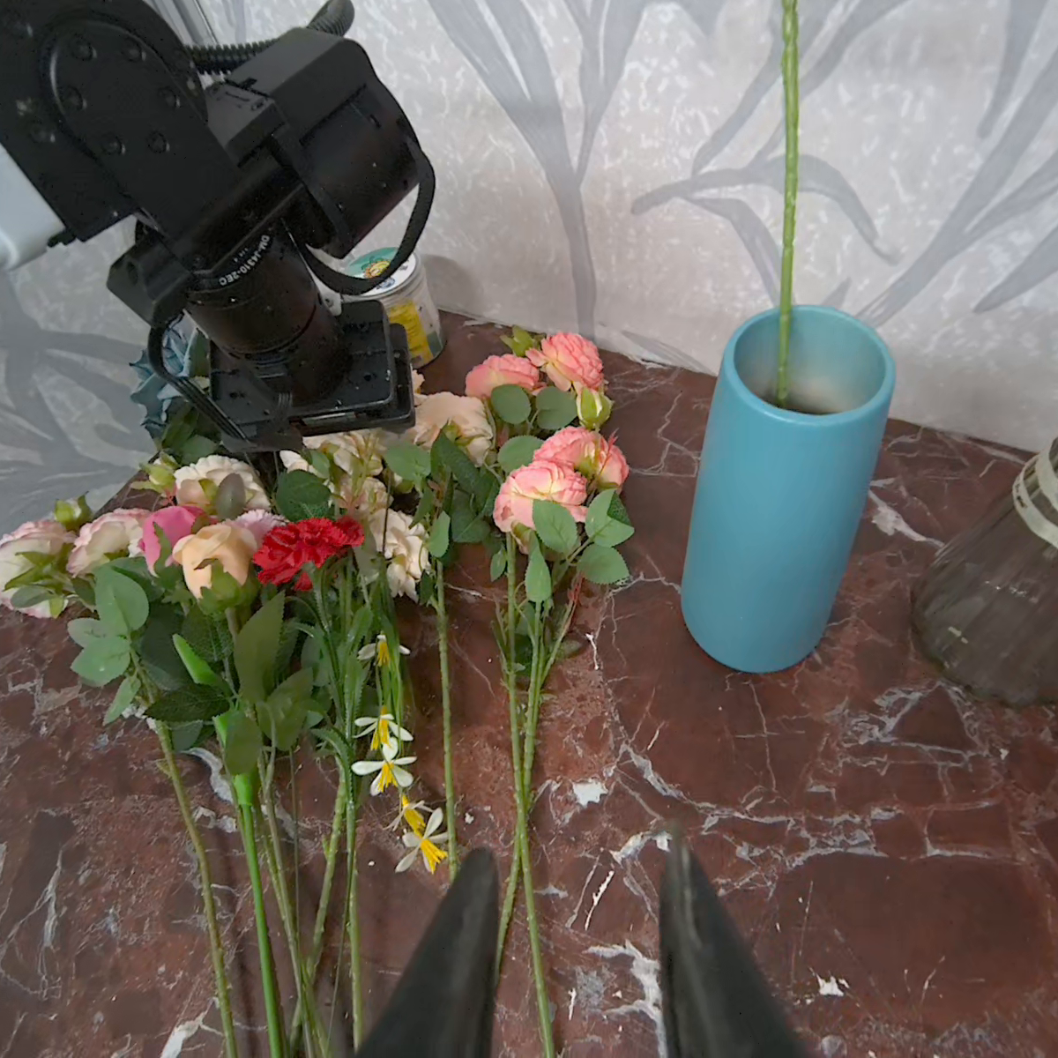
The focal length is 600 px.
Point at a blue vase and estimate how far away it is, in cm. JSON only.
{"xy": [786, 465], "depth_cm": 25.6}
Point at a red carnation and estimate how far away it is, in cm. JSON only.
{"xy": [304, 541], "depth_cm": 40.2}
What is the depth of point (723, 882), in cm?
34.5
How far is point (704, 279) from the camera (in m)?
0.53
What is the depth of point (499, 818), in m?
0.38
